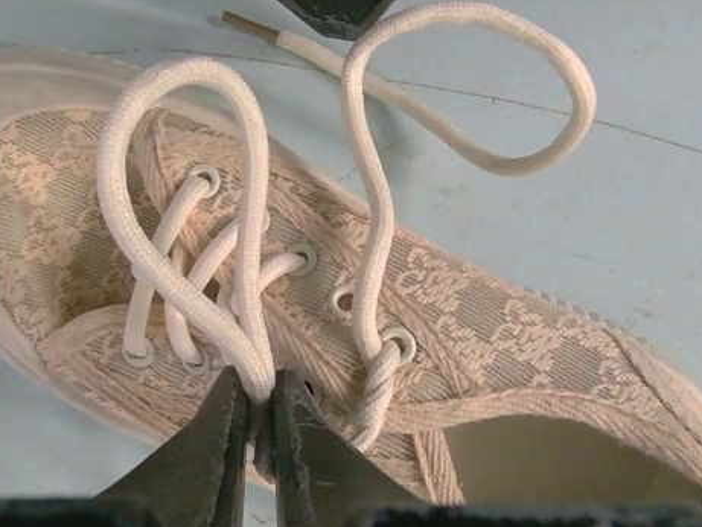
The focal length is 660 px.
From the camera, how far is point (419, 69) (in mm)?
213

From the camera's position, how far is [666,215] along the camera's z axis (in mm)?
220

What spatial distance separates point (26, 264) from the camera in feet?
0.55

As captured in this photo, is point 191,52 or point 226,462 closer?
point 226,462

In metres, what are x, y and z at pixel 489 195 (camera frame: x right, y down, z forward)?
(0.043, -0.021, 0.217)

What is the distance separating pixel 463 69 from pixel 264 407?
0.444 ft

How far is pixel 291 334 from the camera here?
0.502 feet

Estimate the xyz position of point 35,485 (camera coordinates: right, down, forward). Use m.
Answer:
(-0.110, 0.078, 0.213)

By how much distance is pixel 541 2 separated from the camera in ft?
0.70

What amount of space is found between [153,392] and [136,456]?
6.4cm

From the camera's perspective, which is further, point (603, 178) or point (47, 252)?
point (603, 178)

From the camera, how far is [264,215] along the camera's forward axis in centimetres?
15.6

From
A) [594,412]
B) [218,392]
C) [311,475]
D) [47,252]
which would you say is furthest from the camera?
[47,252]

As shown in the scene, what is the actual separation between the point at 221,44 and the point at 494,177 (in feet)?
0.32

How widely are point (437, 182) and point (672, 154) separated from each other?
0.239ft

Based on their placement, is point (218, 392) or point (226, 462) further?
point (218, 392)

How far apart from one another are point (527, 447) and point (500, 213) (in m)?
0.08

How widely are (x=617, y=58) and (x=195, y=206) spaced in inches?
5.54

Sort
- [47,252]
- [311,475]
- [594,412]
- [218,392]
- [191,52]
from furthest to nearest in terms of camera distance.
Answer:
[191,52], [47,252], [594,412], [218,392], [311,475]

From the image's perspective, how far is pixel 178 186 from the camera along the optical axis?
16.4cm

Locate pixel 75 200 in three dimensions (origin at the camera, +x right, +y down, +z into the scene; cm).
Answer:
(-7.3, -1.7, 16.8)

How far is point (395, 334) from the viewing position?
5.92 inches

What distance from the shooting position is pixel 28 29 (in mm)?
205
